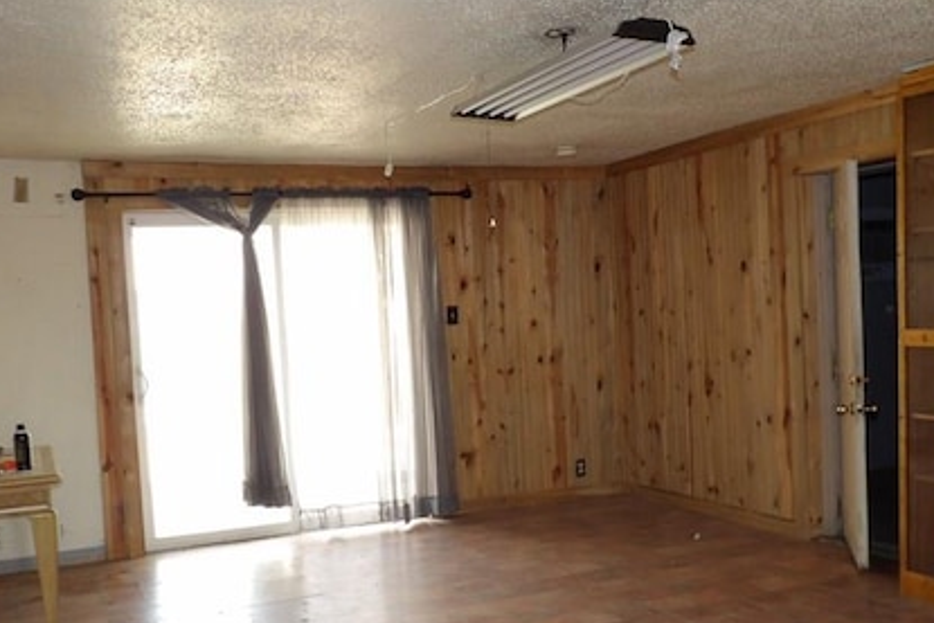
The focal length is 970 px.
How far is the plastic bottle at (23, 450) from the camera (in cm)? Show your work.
Edge pixels: (19, 423), (24, 471)
True span ≈ 21.3 cm
Span in pixels = √((24 − 19)² + (471 − 423)²) = 48 px
Depth = focal length × true span ÷ span in pixels = 970 × 21.3 ÷ 48 = 430.4 cm
